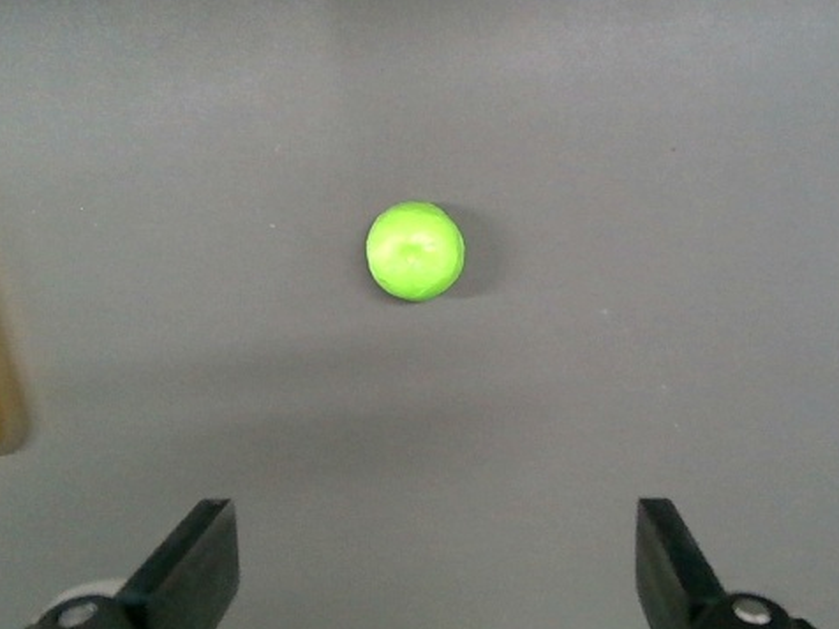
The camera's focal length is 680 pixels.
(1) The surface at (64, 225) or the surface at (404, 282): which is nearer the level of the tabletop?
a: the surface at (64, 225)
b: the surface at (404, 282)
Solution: a
